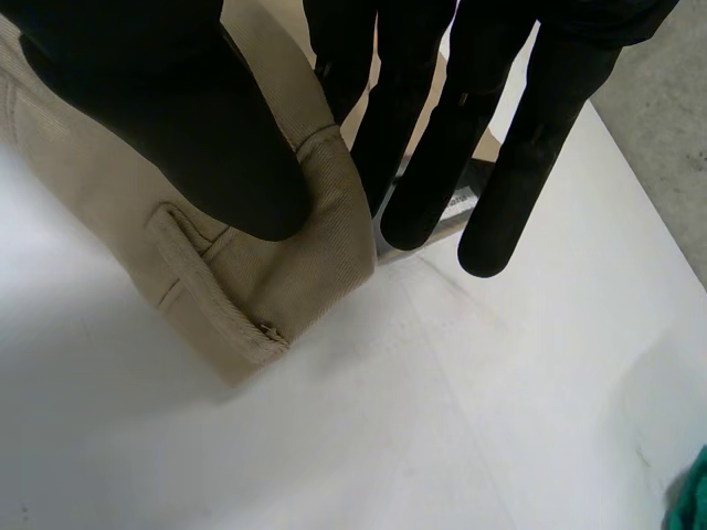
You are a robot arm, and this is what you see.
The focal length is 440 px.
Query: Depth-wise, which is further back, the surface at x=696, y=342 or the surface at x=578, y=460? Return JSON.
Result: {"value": "surface at x=696, y=342"}
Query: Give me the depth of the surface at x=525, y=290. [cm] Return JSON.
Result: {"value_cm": 31.6}
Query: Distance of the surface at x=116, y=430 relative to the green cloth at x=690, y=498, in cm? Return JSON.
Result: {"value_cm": 38.1}
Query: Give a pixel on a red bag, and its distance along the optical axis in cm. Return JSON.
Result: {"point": null, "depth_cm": null}
